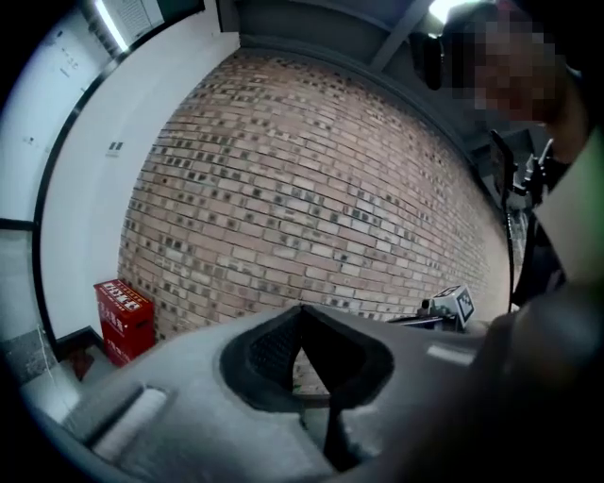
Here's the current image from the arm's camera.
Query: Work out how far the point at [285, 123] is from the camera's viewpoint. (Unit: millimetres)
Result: Measured from the camera, the point at [285, 123] is 706 mm away.
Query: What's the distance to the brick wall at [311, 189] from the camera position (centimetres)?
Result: The brick wall at [311, 189] appears at a camera distance of 71.5 cm.
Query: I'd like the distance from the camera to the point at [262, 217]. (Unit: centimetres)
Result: The depth of the point at [262, 217] is 66.8 cm.
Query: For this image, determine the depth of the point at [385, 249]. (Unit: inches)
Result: The z-distance from the camera to the point at [385, 249] is 30.7 in.
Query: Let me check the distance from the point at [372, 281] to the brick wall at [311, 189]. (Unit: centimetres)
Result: The distance of the point at [372, 281] from the brick wall at [311, 189] is about 62.2 cm.
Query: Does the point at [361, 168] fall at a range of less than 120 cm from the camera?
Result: Yes
